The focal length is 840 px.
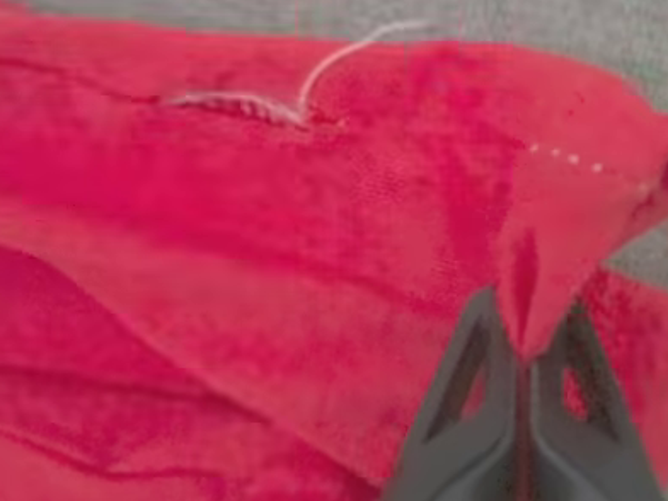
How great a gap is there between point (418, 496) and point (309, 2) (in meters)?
0.107

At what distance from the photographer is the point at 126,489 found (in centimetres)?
14.3

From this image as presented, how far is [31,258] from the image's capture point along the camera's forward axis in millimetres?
159

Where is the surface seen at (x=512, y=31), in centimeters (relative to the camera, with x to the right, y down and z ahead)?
(3.1, -3.8, 14.2)

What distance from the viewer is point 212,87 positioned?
0.147 meters

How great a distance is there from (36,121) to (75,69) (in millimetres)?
11

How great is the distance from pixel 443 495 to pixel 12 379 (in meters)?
0.107

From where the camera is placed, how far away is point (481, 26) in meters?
0.144

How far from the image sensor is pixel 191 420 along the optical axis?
144mm

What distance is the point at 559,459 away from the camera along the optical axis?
0.238 feet

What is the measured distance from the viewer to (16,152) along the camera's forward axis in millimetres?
159

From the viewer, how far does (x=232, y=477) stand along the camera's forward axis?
138 millimetres

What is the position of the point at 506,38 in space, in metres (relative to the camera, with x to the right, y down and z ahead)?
(0.030, -0.037, 0.142)

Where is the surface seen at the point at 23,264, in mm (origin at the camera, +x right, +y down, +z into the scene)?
(-52, 2, 159)

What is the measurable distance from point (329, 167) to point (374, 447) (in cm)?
4.4

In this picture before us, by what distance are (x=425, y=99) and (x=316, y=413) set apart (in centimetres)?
5.1

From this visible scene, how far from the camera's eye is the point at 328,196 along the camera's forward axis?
139 mm
